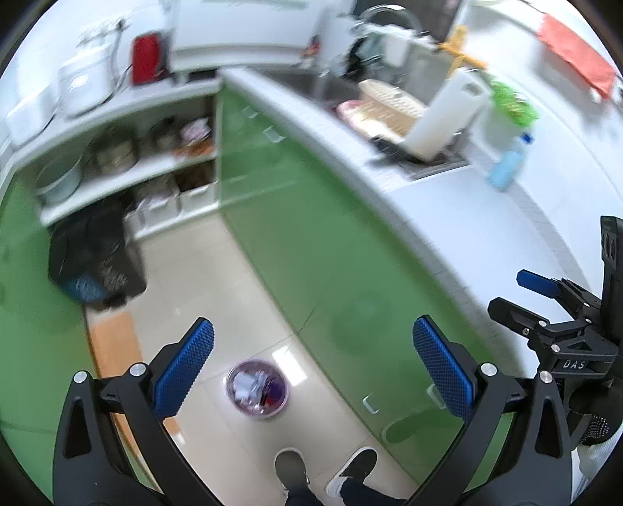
### I want the one farther from the camera, pixel x=487, y=124 or pixel x=391, y=431.
pixel x=391, y=431

### Which is further off, pixel x=344, y=131 or pixel x=419, y=100?
pixel x=419, y=100

### Estimate the camera's range to pixel x=164, y=234. Give it in centimetres.
about 114.5 cm

### Measure the straight-line distance from pixel x=449, y=386 to pixel x=164, y=234. Give it in centimetres.
about 138.4 cm

### What's the distance to pixel x=339, y=455 from the camera position, in centimetres?
about 71.9 cm

